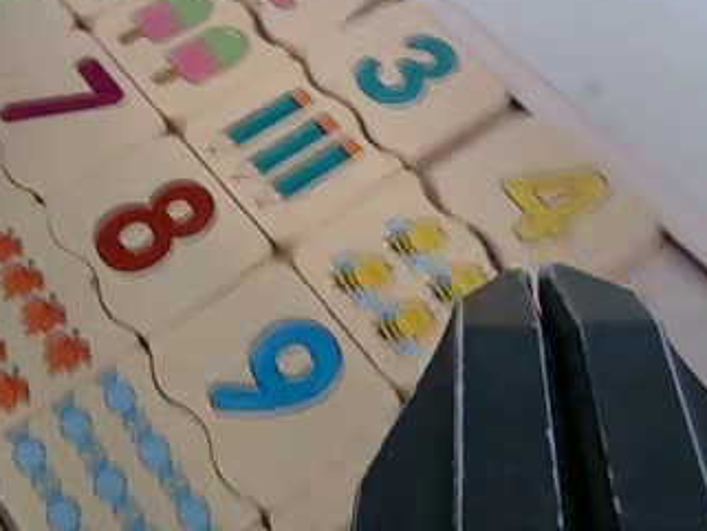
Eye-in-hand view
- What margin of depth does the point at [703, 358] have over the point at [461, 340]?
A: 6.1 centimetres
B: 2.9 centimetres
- A: 6.1 centimetres
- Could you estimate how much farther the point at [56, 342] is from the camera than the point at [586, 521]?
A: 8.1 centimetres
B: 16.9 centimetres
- A: 8.1 centimetres
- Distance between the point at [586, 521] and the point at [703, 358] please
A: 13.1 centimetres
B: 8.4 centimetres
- B: 8.4 centimetres
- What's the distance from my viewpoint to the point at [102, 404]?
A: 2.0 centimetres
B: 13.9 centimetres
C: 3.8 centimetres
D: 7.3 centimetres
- B: 13.9 centimetres
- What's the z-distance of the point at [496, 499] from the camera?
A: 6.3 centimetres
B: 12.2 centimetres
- A: 6.3 centimetres
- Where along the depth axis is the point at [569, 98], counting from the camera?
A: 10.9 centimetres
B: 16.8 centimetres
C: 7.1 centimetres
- B: 16.8 centimetres
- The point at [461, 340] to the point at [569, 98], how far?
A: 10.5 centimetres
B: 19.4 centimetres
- A: 10.5 centimetres
